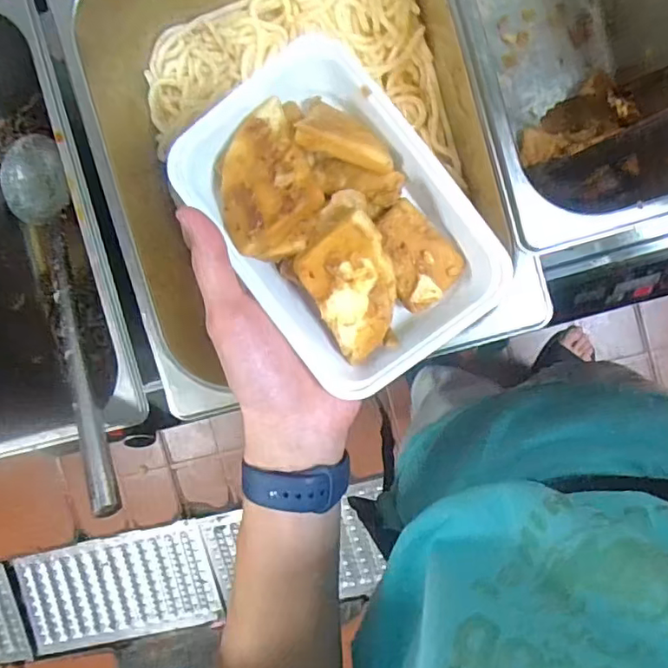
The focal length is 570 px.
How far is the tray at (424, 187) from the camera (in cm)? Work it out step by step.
Edge pixels: (237, 87), (438, 349)
Actual size ≈ 17.0 cm
Size in the image = sqrt((438 - 237)^2 + (349 - 87)^2) = 330 px
Depth = focal length * actual size / size in the image = 570 * 17.0 / 330 = 29.4 cm
